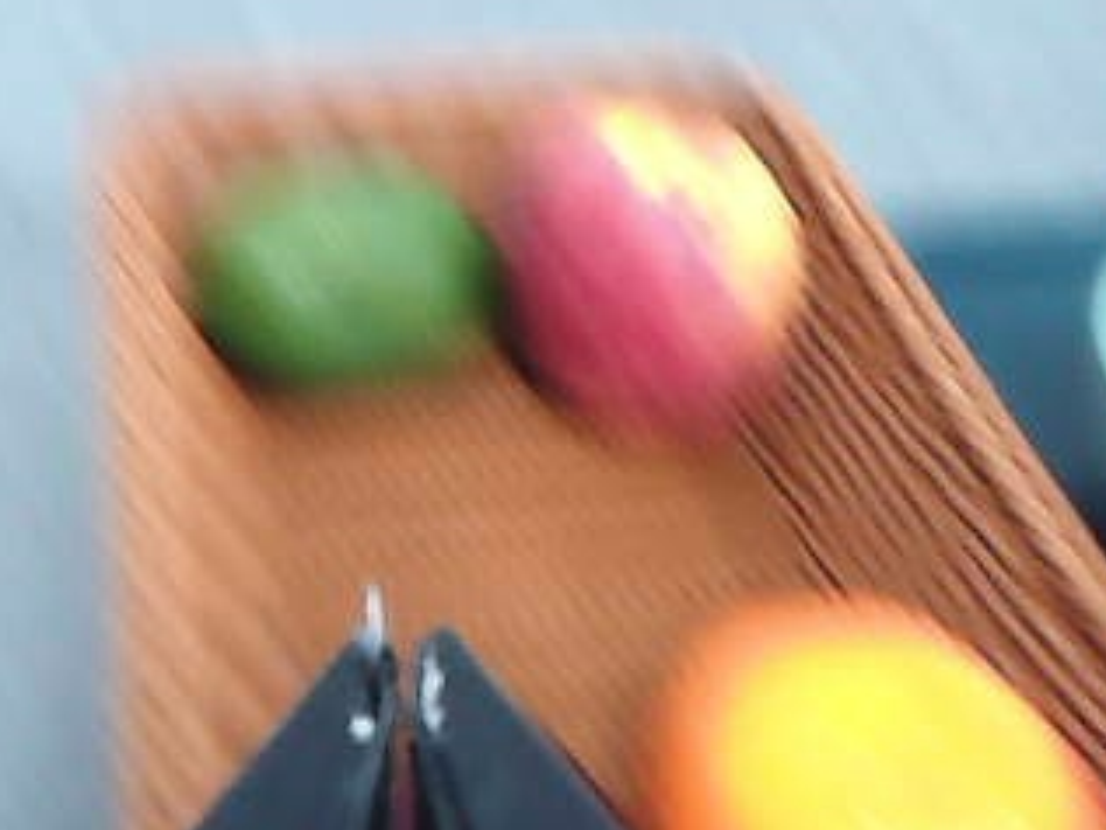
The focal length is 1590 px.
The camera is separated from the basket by 39 cm.
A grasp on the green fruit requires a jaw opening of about 8 cm.
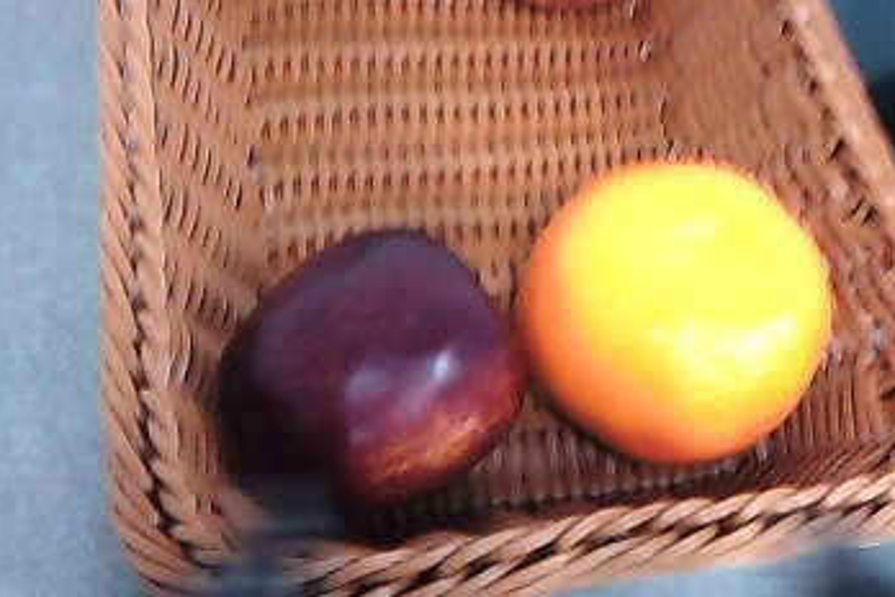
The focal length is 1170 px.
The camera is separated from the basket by 35 cm.
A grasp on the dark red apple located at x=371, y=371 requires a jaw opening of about 6 cm.
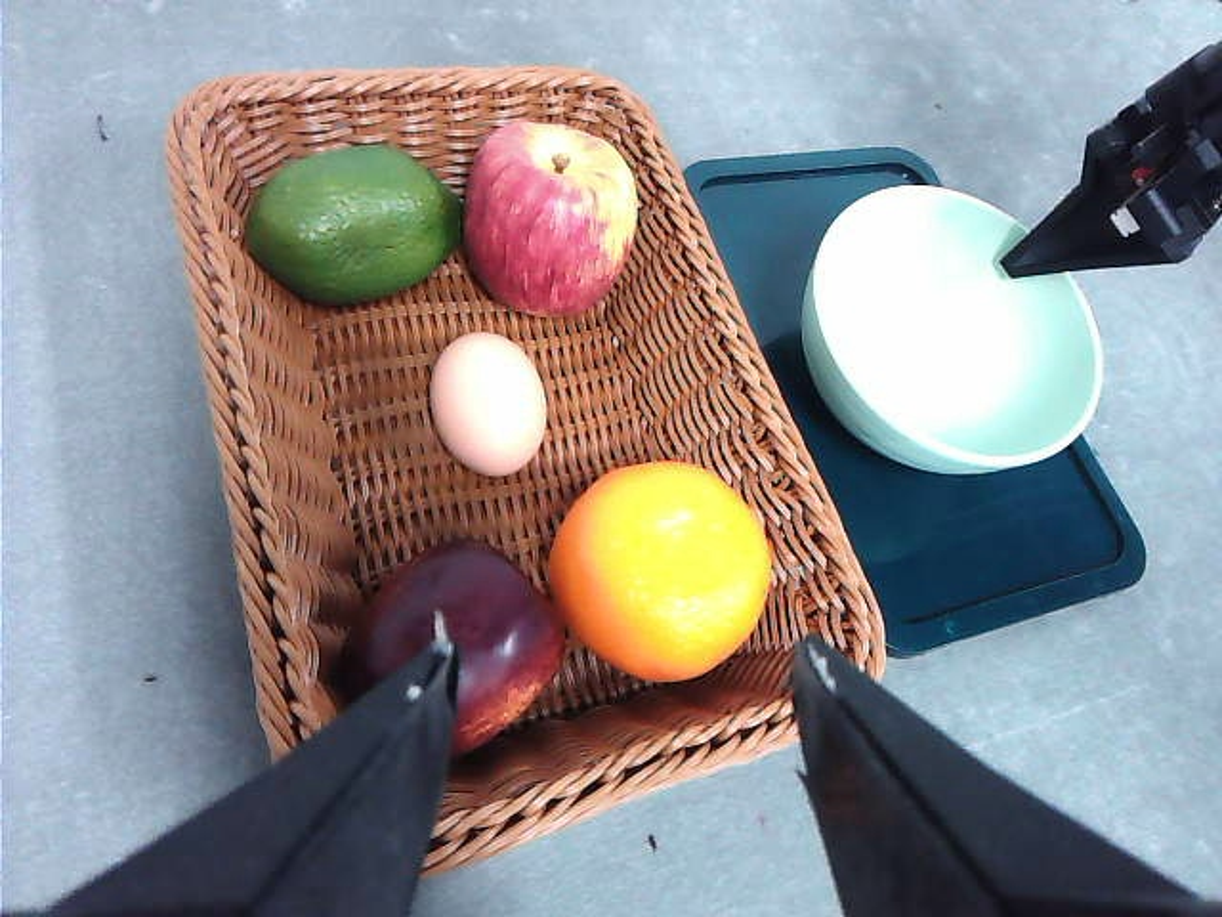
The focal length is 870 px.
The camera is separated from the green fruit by 33 cm.
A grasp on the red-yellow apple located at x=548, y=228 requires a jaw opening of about 7 cm.
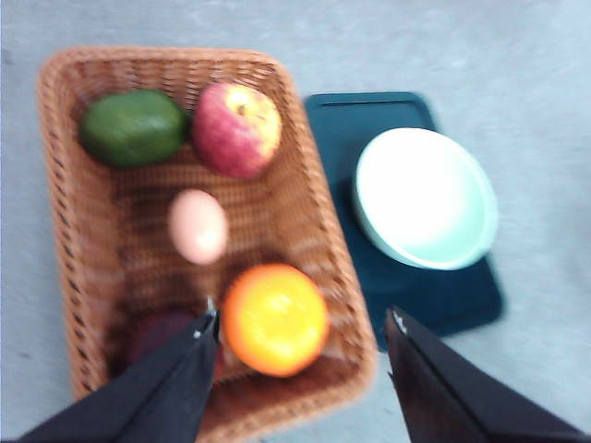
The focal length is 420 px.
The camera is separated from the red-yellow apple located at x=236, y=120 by 32 cm.
